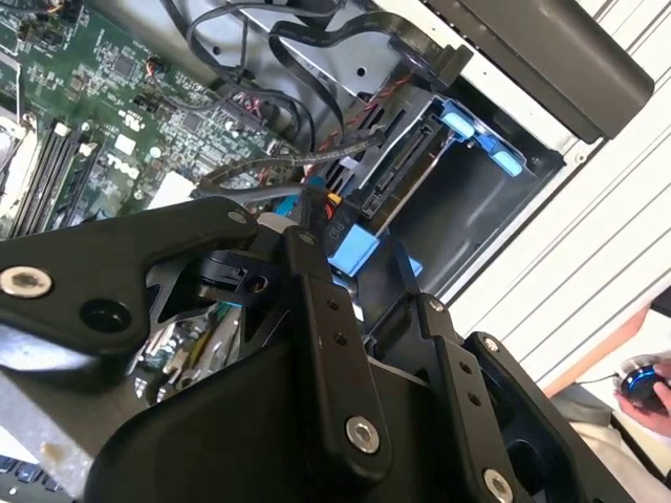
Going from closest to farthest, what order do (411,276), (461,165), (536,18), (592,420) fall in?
(411,276)
(536,18)
(461,165)
(592,420)

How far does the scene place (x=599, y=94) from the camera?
0.176m

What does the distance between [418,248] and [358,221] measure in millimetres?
73

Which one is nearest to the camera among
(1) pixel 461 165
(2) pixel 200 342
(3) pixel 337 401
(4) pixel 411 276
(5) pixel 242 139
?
(3) pixel 337 401

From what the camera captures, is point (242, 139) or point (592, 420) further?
point (592, 420)

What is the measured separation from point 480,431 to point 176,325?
0.366 m

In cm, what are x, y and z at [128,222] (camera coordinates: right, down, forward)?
(-4.4, -0.6, 8.8)

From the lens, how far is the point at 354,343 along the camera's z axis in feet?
0.280

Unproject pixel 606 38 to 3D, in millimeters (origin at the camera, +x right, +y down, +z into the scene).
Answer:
(115, -89, 173)

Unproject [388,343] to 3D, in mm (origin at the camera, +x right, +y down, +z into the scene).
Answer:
(16, 28, 126)

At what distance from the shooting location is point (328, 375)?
7.3 centimetres

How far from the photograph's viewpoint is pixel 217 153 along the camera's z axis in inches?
13.08

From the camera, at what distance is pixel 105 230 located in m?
0.082

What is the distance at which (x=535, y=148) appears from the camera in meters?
0.195

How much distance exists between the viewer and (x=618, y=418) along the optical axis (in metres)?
0.818

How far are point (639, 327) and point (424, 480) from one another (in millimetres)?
538

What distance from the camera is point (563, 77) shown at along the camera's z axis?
173mm

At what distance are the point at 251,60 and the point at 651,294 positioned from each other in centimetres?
44.2

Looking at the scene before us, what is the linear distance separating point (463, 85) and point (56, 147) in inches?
11.80

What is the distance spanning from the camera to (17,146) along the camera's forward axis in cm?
32.3

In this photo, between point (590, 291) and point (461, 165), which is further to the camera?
point (590, 291)

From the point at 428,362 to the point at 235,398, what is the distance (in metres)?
0.051
